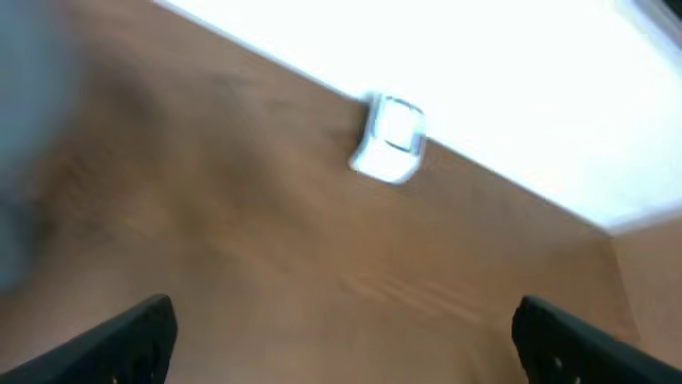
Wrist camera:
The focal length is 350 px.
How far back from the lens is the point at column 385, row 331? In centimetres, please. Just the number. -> 49.4
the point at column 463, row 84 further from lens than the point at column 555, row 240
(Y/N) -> N
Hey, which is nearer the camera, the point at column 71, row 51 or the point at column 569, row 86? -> point at column 71, row 51
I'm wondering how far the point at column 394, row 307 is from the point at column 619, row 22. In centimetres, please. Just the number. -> 49.8
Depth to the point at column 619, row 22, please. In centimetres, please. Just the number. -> 45.8
